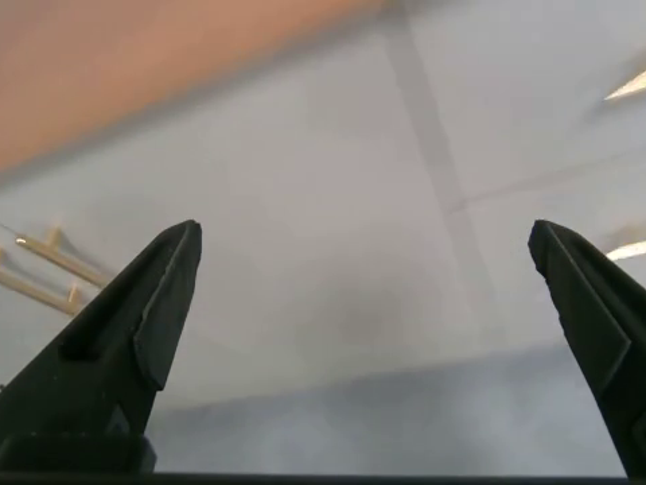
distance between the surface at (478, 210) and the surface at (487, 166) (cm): 4.9
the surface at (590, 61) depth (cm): 24.5
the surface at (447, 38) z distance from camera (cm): 22.9
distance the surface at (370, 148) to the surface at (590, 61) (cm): 13.6
